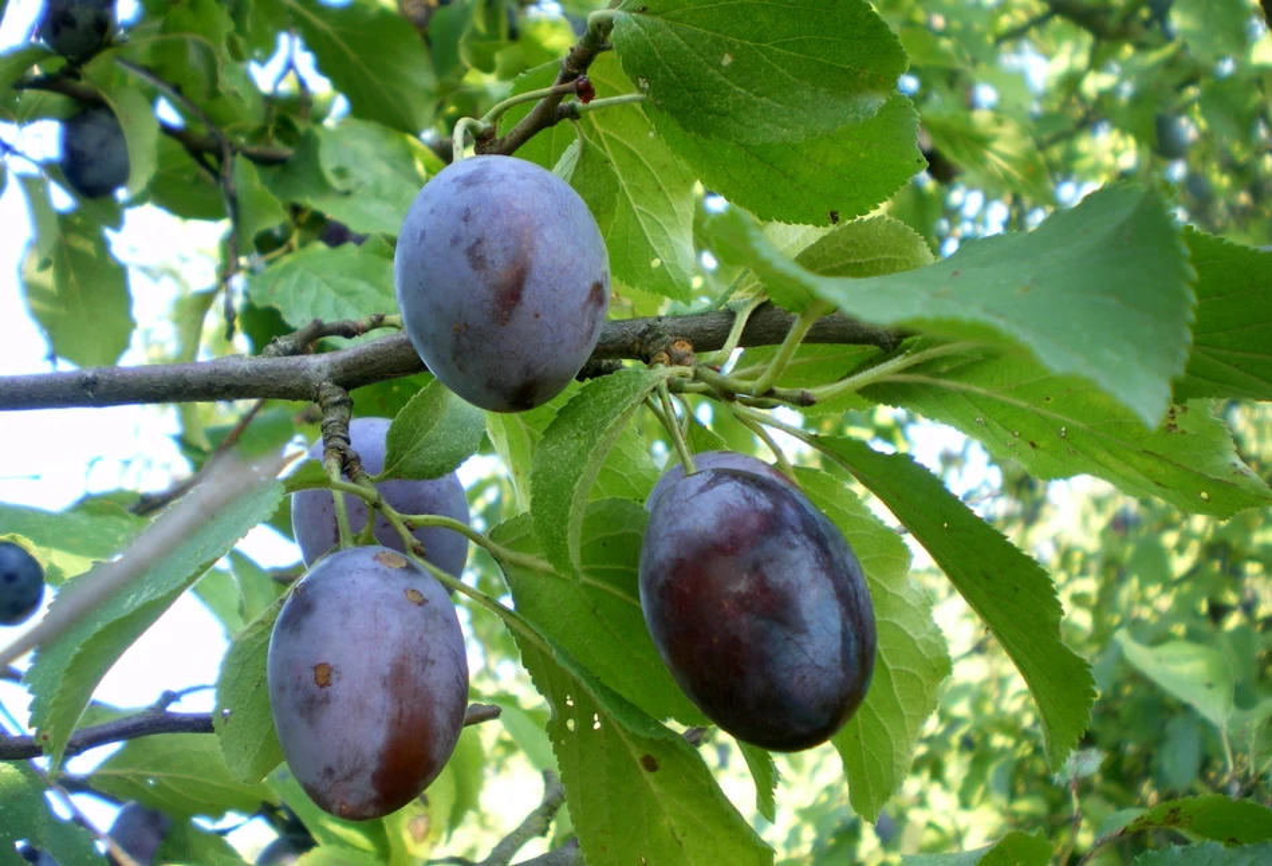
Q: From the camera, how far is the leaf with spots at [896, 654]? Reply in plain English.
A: It's roughly 27.9 cm from the lens.
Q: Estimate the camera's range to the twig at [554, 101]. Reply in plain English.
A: The camera is 26.7 cm from the twig at [554, 101].
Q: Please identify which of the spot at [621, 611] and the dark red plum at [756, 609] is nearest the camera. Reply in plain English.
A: The dark red plum at [756, 609] is the nearer one.
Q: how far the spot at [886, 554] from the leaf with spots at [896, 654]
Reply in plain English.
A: Roughly 1.7 cm.
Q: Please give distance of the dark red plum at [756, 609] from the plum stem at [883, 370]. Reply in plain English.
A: Roughly 5.3 cm in a straight line.
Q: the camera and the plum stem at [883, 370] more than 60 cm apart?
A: No
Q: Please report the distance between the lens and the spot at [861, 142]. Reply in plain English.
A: About 26.4 cm from the camera.
